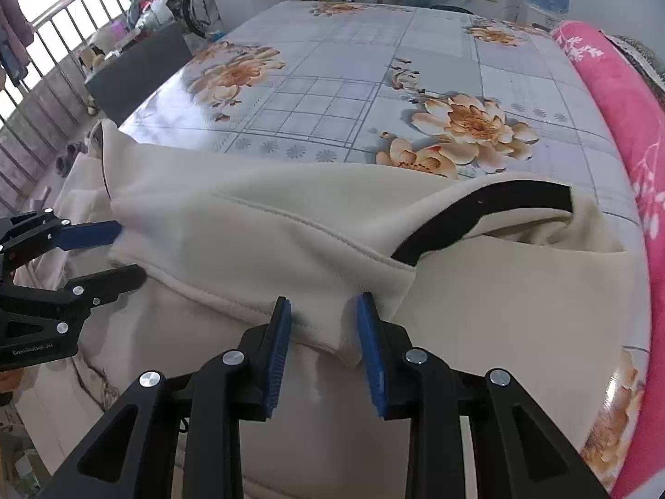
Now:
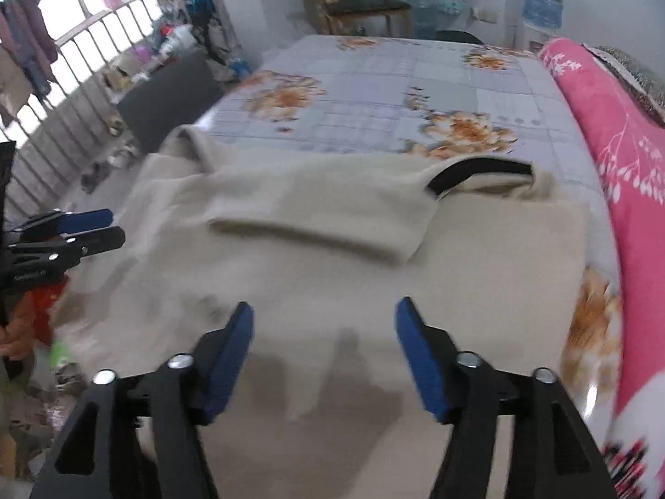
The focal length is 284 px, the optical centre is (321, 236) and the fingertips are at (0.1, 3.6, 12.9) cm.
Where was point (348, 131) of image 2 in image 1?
[304, 118]
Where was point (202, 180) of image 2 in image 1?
[107, 197]
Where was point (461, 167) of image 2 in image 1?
[471, 201]
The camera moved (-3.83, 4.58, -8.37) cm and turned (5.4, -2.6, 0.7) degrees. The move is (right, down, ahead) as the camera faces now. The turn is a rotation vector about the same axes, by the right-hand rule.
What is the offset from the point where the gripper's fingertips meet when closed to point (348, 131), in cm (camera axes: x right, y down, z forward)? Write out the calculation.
In image 1: (304, 118)
Lens distortion: too large to triangulate
Depth ≈ 31.7 cm
Right of the camera ≈ 3.2 cm
Down from the camera ≈ -12.4 cm
Offset = (right, down, depth) − fingertips = (3.2, -12.4, 31.7) − (0.1, 3.6, 12.9) = (3.1, -16.0, 18.8) cm
Between the fingers? no
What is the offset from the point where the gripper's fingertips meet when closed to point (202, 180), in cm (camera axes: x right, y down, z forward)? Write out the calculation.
In image 1: (107, 197)
Lens distortion: too large to triangulate
Depth ≈ 28.0 cm
Right of the camera ≈ -12.7 cm
Down from the camera ≈ -6.0 cm
Offset = (right, down, depth) − fingertips = (-12.7, -6.0, 28.0) − (0.1, 3.6, 12.9) = (-12.8, -9.6, 15.1) cm
Between the fingers? no
